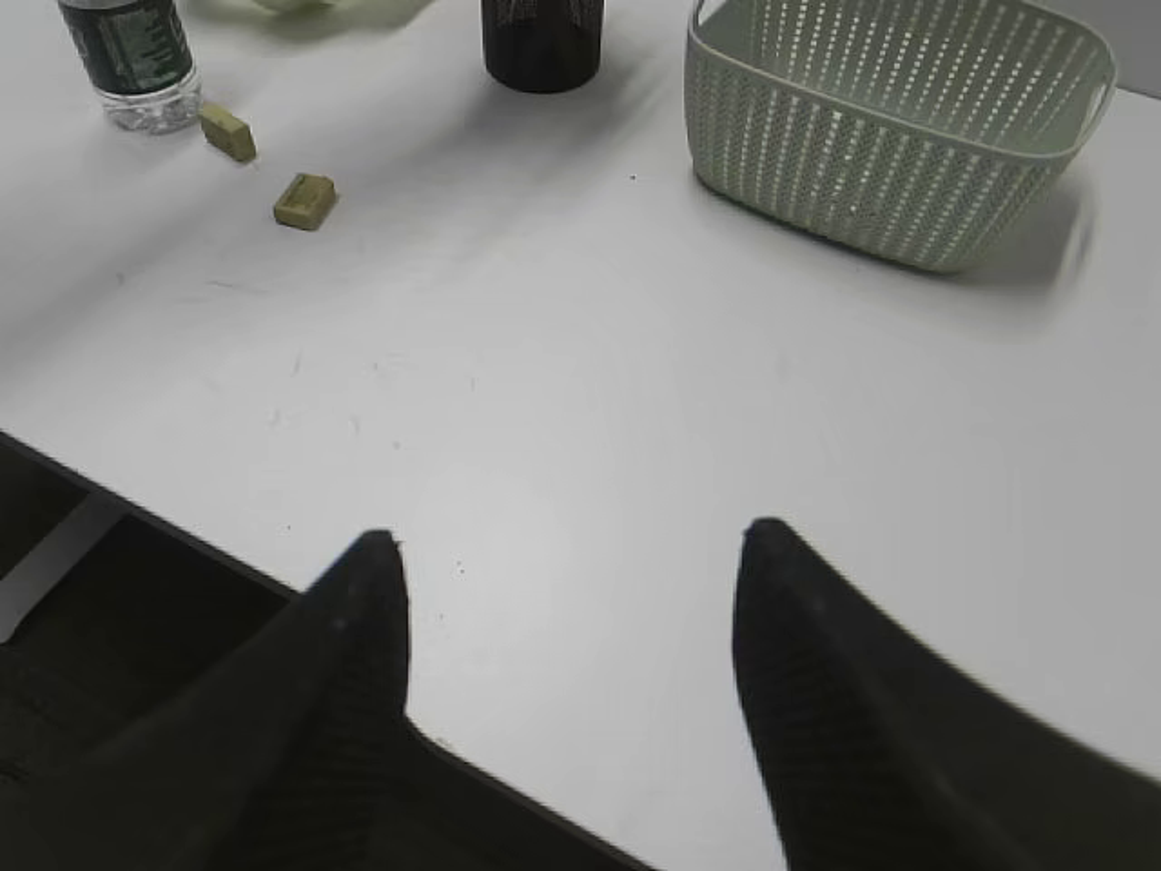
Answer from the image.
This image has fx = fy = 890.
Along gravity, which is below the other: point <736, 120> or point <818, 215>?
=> point <818, 215>
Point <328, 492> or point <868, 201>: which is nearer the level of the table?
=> point <328, 492>
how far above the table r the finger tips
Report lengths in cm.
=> approximately 22.3 centimeters
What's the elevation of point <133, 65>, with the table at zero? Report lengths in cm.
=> approximately 4.4 centimeters
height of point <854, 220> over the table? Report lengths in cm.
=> approximately 2.5 centimeters
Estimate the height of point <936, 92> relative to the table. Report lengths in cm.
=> approximately 2.8 centimeters
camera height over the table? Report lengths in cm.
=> approximately 33.5 centimeters
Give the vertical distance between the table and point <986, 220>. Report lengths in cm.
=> approximately 4.8 centimeters
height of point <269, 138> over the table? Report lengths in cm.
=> approximately 0.0 centimeters
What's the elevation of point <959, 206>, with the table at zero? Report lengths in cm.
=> approximately 5.4 centimeters
